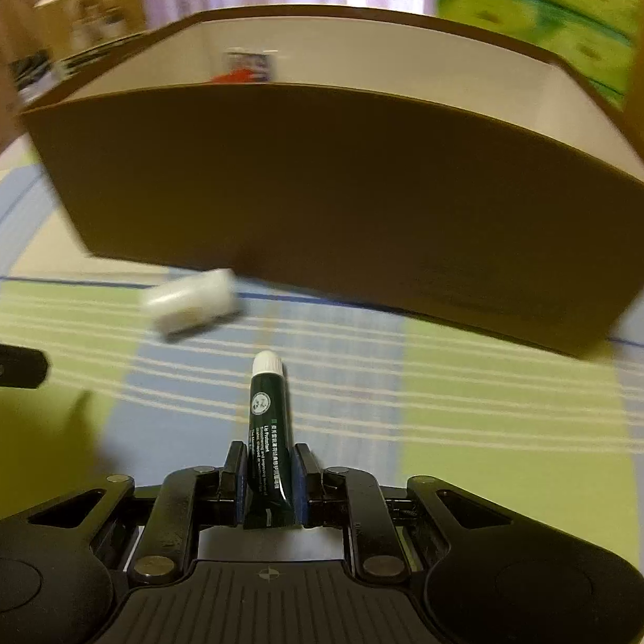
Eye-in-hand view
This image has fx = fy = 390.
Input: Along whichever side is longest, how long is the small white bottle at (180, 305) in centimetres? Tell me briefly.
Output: Around 4.9 cm, longest side.
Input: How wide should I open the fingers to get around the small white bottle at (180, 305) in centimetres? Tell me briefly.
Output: Maybe 2.7 cm.
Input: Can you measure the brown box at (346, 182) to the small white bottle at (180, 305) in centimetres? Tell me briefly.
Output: Somewhere around 10.4 cm.
